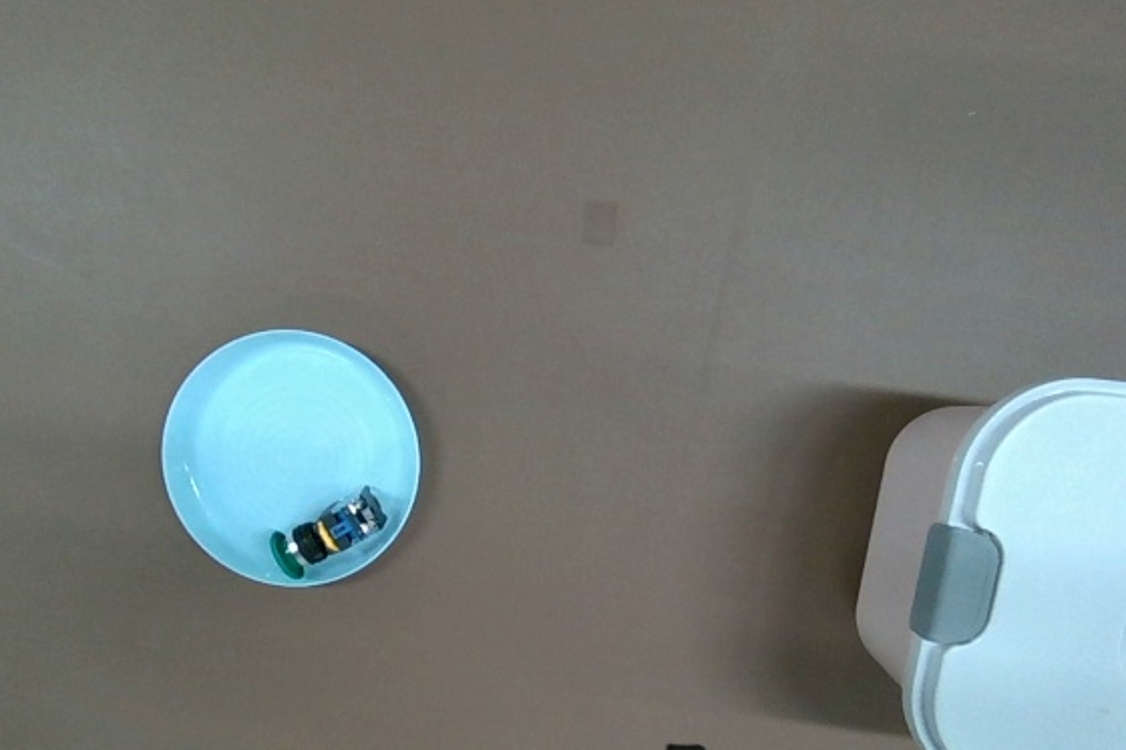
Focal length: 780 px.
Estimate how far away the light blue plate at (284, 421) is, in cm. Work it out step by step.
Physical size ≈ 18.6 cm
Edge pixels: (163, 458), (419, 458)
Apparent size = 419 − 163 = 256 px
Distance from the camera = focal length × physical size / apparent size = 780 × 18.6 / 256 = 56.7 cm
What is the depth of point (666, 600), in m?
0.582
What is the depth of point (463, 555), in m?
0.581
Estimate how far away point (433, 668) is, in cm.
59.5
